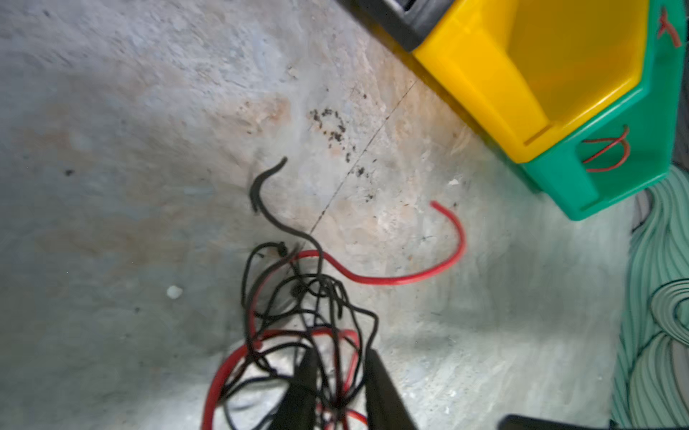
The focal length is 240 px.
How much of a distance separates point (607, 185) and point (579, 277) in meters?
0.171

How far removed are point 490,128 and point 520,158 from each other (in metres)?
0.039

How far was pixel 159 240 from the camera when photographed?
9.4 centimetres

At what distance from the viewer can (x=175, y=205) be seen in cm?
9.6

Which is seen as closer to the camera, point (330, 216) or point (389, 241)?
point (330, 216)

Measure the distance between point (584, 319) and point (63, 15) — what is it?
1.816 feet

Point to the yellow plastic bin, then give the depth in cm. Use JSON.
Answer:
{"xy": [485, 74], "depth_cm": 13.1}

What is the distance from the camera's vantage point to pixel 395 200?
15.5 centimetres

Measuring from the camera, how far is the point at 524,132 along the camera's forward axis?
160mm

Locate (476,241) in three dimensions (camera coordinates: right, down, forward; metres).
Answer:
(0.114, 0.016, 0.202)

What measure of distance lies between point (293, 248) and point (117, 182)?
2.82 inches

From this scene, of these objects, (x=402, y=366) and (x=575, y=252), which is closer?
(x=402, y=366)

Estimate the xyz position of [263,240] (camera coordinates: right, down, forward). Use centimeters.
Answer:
(-3.6, 0.8, 11.5)

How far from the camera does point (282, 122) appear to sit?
0.382 ft

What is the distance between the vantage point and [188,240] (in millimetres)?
99

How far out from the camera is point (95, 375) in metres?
0.087

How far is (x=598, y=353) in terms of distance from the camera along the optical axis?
39.1cm

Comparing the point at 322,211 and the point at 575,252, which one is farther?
the point at 575,252
